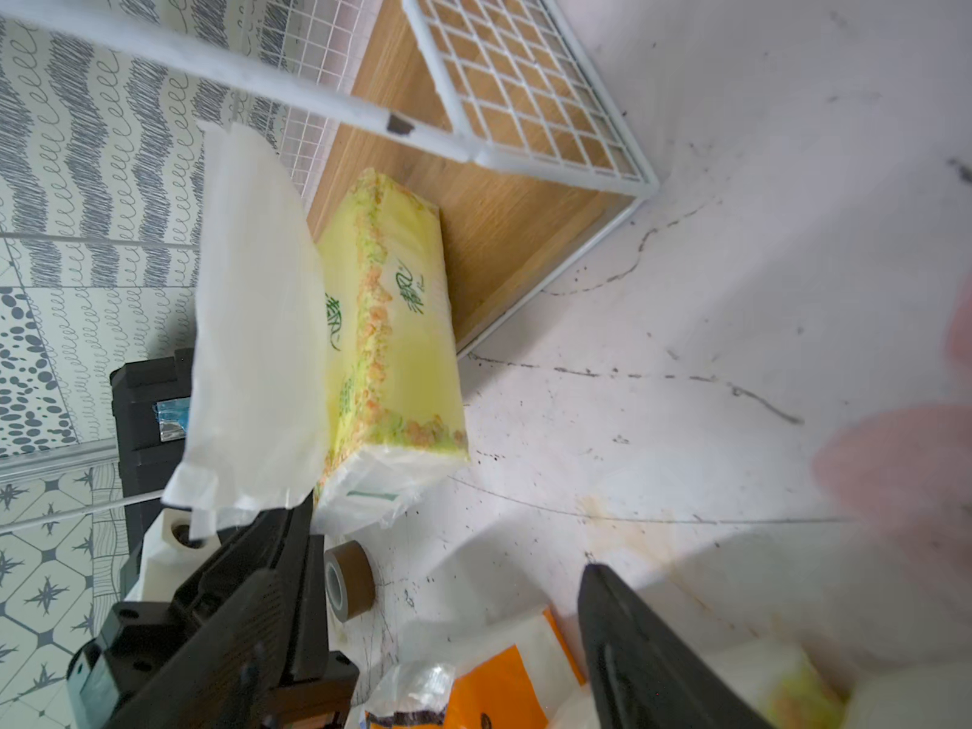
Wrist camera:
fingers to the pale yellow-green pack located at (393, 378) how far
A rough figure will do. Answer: about 0.06 m
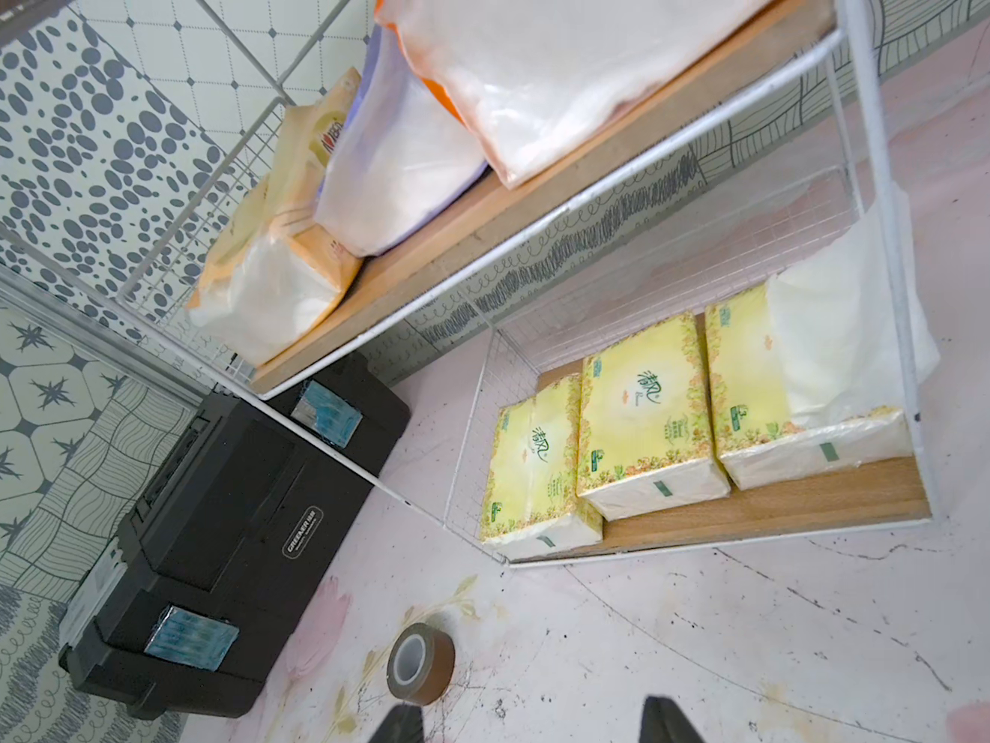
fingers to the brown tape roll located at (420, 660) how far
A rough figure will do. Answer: about 0.35 m
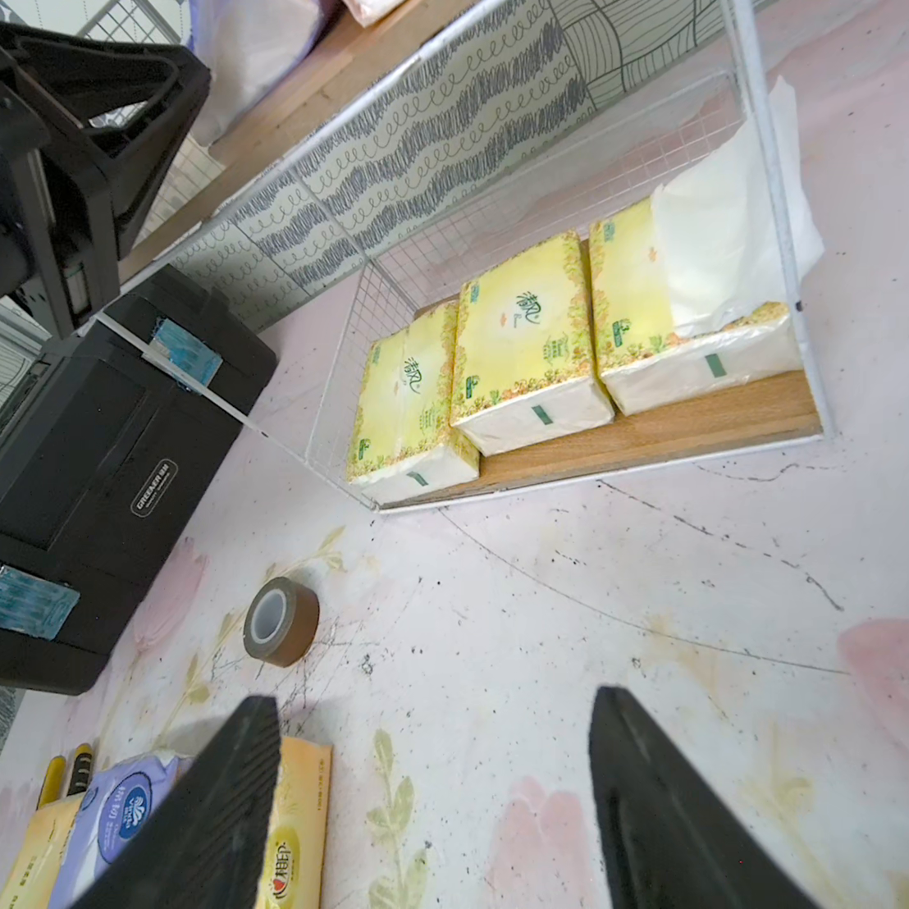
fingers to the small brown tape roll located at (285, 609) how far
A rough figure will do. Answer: about 0.34 m
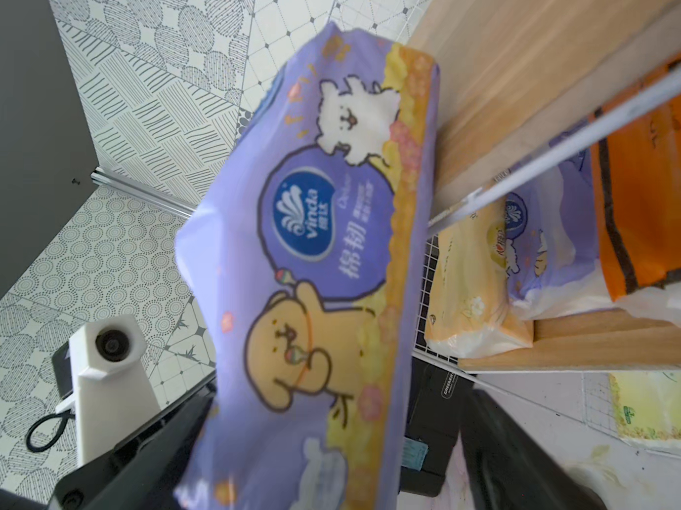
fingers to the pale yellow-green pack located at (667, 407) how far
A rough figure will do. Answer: about 0.40 m
